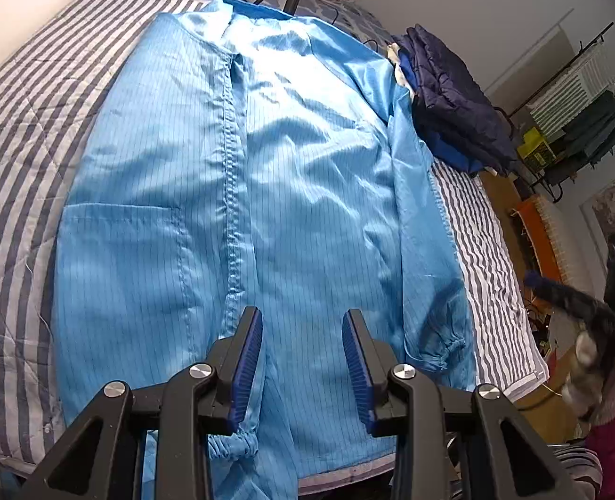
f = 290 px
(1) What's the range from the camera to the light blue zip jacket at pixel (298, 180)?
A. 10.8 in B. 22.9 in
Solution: A.
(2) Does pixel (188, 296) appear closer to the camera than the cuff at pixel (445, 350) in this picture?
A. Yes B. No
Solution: A.
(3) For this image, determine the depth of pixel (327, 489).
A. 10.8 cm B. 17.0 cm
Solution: B.
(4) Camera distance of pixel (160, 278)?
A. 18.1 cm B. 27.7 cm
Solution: A.
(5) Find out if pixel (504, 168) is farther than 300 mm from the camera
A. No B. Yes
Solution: B.
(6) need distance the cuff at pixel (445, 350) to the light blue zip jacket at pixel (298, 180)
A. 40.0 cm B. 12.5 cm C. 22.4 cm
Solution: C.
